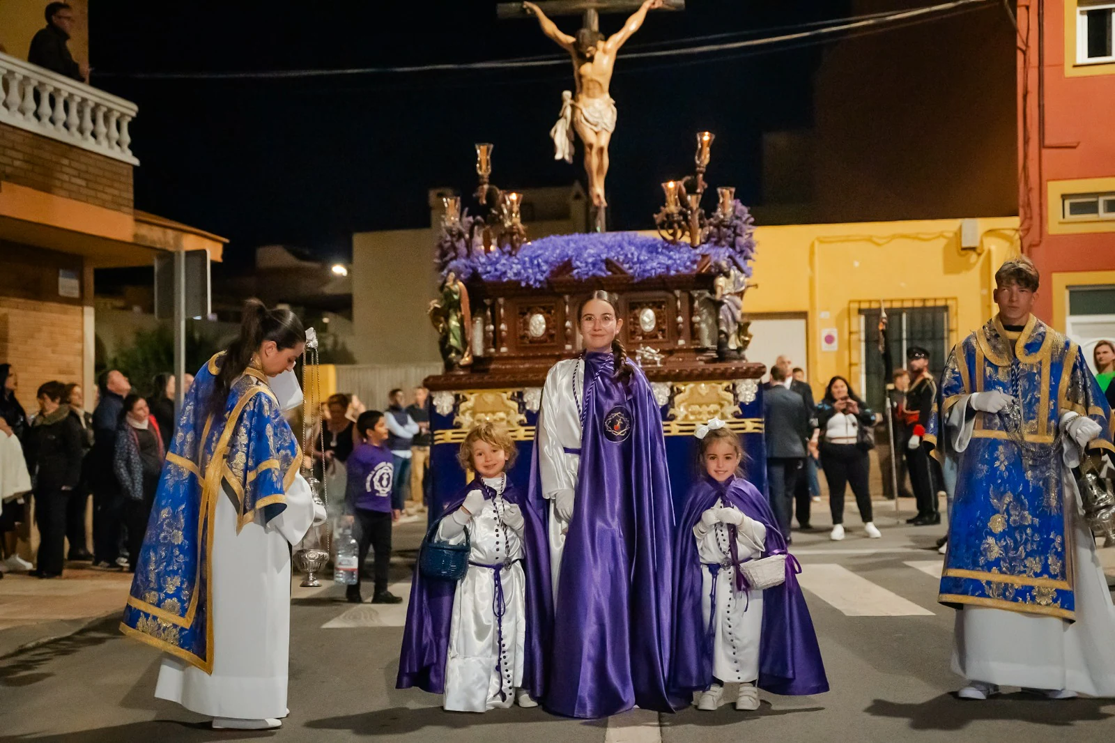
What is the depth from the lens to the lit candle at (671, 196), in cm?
1019.5
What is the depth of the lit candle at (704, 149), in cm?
1036.7
